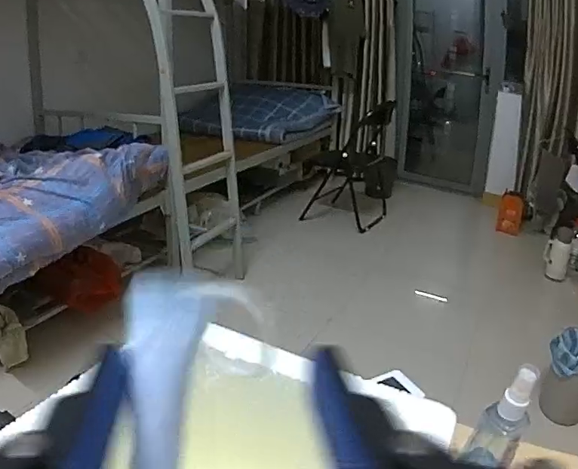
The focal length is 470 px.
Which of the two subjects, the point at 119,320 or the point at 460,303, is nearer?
the point at 119,320

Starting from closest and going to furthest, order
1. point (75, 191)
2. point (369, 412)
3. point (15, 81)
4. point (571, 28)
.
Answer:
point (369, 412) < point (75, 191) < point (15, 81) < point (571, 28)

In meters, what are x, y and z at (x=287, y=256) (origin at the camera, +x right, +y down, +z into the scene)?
(-0.009, 0.114, 2.378)

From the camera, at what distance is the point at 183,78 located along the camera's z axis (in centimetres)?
317.1

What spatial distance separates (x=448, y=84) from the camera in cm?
331.8

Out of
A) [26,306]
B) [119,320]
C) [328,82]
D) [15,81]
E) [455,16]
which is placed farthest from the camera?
[328,82]

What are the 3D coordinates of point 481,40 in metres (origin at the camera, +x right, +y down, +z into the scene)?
(1.505, -1.441, 3.077)

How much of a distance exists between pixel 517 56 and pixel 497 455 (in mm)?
3451

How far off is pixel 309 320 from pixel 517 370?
880 millimetres

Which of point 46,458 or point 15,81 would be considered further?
point 15,81

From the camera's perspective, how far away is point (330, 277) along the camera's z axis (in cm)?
220.4

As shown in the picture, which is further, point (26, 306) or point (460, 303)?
point (460, 303)

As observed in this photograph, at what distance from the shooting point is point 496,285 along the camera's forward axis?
2.210m

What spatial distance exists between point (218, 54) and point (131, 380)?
6.167ft

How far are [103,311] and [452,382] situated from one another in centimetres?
140.1

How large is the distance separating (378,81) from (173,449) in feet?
11.717

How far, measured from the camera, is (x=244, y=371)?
24.7cm

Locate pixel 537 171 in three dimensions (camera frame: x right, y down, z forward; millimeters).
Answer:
(1722, -422, 2834)

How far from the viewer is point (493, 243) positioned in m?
2.697

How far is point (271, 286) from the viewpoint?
6.879 feet

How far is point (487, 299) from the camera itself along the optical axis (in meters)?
2.083

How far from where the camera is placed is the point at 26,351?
140.5 cm

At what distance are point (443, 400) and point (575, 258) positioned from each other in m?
1.367
